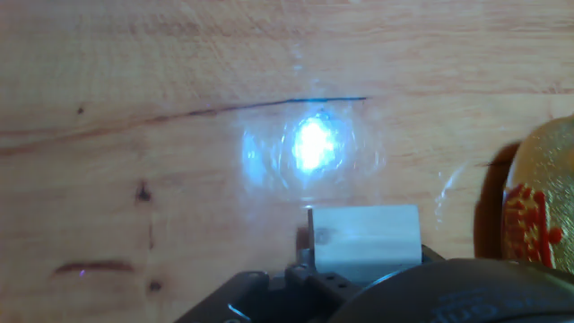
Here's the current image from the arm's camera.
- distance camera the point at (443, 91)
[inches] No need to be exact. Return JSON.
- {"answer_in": 13}
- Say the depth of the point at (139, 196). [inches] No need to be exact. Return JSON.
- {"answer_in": 13}
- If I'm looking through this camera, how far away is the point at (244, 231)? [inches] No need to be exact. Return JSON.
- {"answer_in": 13}
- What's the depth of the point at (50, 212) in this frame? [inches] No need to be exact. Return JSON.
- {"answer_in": 13}
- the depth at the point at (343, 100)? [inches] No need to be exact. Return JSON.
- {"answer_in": 13}
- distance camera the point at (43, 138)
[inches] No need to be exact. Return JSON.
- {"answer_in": 13}
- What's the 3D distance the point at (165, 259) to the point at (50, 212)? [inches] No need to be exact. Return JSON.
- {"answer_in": 4}
